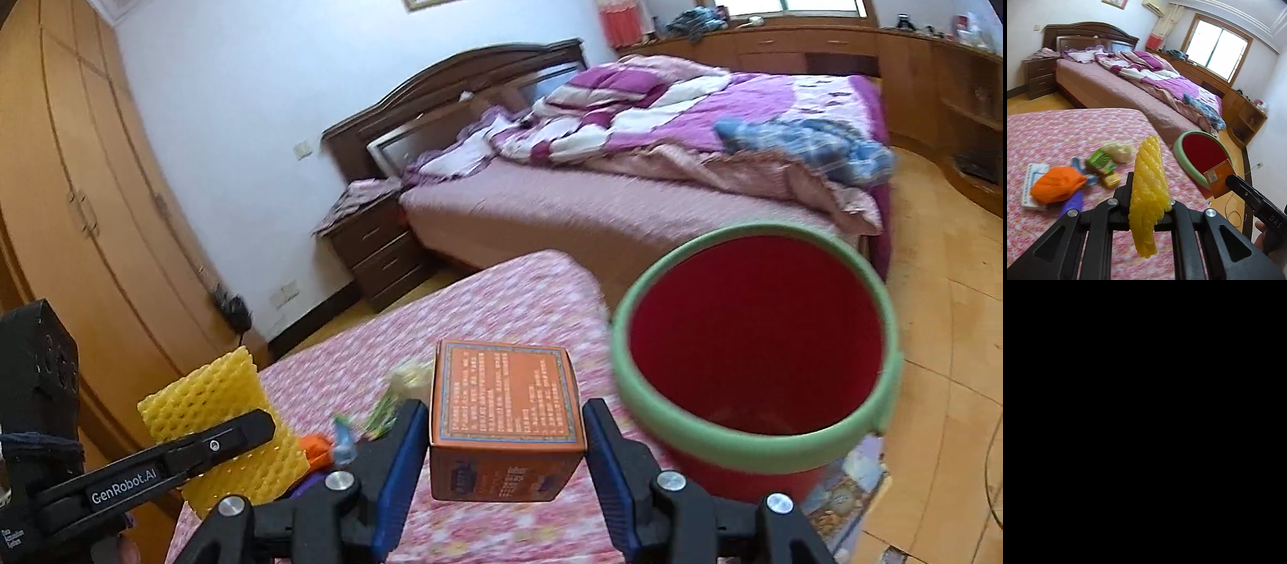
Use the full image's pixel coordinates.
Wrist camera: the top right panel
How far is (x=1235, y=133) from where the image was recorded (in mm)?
2159

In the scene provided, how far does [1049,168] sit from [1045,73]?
1634mm

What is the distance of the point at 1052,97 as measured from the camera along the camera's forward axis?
128.6 centimetres

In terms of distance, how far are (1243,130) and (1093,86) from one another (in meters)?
2.608

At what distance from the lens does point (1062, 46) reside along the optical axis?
119.5 centimetres

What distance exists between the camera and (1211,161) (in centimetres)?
48.4

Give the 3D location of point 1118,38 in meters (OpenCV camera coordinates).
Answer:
(-0.537, -2.007, 1.991)

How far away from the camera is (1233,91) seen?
7.309 ft

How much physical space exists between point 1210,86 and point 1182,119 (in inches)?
92.95

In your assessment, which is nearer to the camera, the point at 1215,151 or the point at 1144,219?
the point at 1144,219

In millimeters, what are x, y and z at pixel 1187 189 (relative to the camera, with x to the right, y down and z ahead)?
(95, 116, 285)

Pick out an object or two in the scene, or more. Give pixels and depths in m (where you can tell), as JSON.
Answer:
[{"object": "bright window", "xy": [1216, 47]}, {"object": "small yellow packet", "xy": [1111, 180], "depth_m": 0.231}, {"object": "dark wood headboard", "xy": [1088, 36], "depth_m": 1.487}, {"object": "green packet", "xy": [1099, 162], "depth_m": 0.251}, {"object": "small bed", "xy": [1058, 133], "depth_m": 0.282}, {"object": "crumpled pale wad", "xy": [1118, 151], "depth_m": 0.260}]

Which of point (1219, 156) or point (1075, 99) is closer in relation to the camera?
point (1219, 156)

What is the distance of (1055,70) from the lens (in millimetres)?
1187

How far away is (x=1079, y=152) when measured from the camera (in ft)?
0.876

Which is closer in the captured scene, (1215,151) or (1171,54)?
(1215,151)

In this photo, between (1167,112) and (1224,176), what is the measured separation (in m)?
0.705

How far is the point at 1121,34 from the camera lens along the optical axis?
1985 mm
